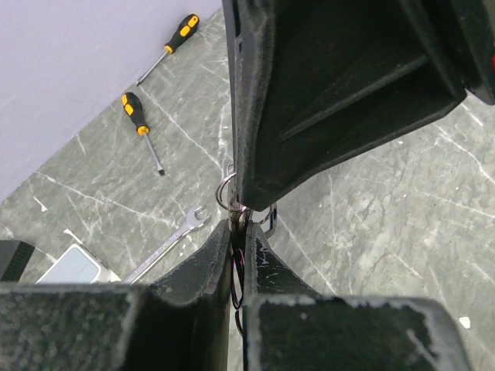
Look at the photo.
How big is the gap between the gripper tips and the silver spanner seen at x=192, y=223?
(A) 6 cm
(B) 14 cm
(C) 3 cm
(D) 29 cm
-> D
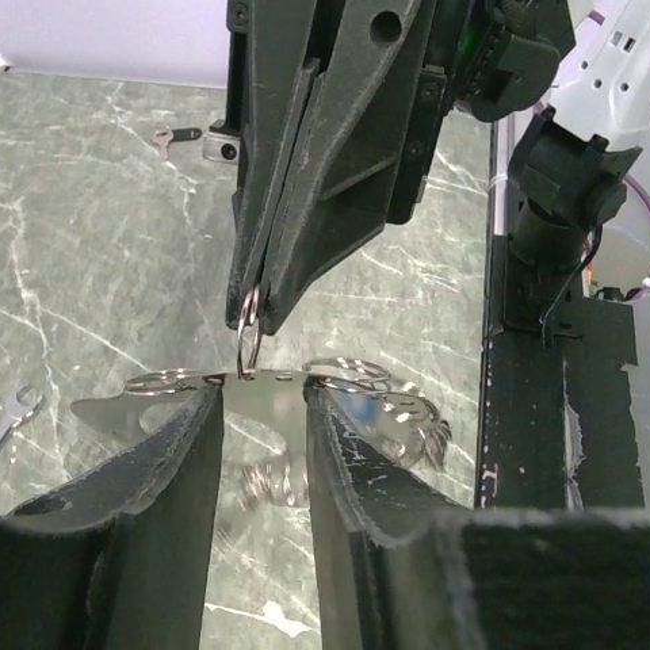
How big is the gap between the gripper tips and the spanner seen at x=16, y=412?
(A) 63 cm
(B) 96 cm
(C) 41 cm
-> C
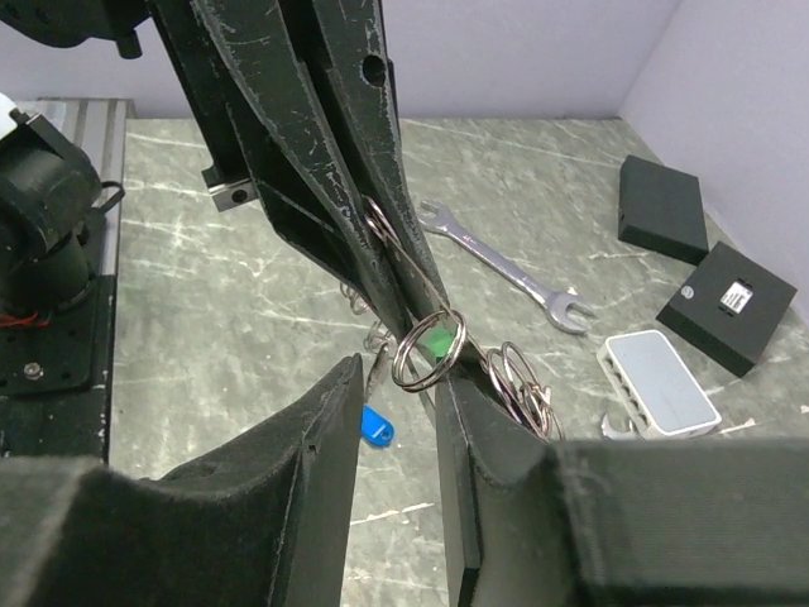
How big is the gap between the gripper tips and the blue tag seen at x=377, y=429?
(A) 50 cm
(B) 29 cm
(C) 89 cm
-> B
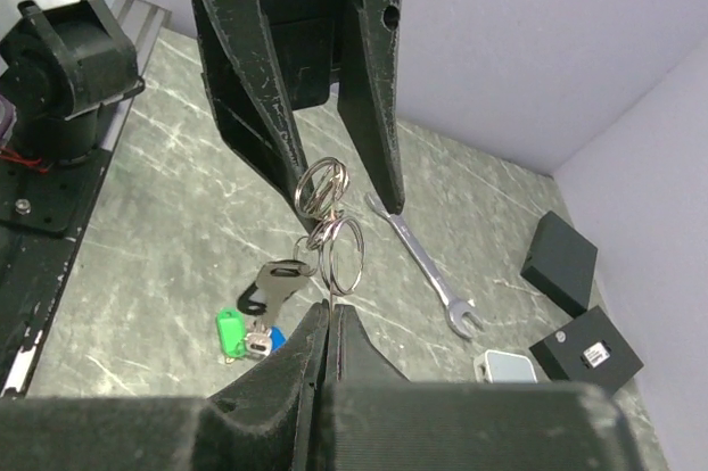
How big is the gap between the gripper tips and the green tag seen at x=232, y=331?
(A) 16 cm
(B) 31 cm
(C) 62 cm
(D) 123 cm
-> B
